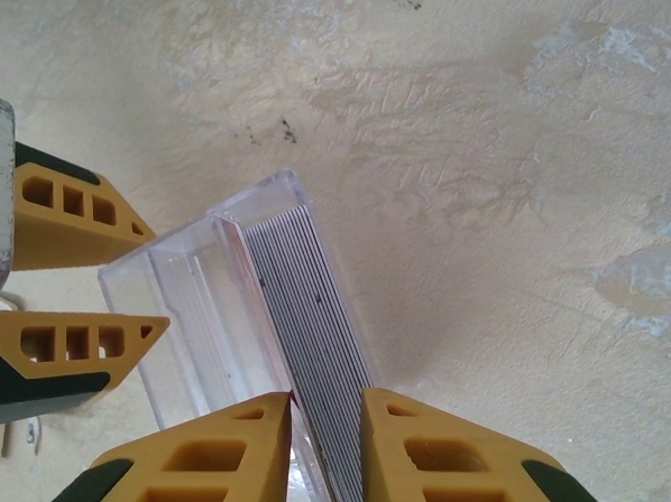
What's the depth to the spot at 183,20, in mm? Answer: 199
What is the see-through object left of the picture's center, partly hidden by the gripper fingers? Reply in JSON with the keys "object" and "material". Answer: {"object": "open box", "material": "clear plastic"}
At what distance from the camera does the credit cards at 305,288 appear, in mm? Answer: 106
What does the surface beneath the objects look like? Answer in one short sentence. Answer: It is a beige, uneven surface with wrinkles, pale patches and a few dark specks.
What's the range from the camera to the spot at 248,63, in mm? Answer: 191
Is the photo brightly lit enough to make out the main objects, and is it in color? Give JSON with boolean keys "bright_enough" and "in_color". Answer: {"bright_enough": true, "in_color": true}
Range to the spot at 18,483, in mm? Answer: 264
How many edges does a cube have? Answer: Twelve edges
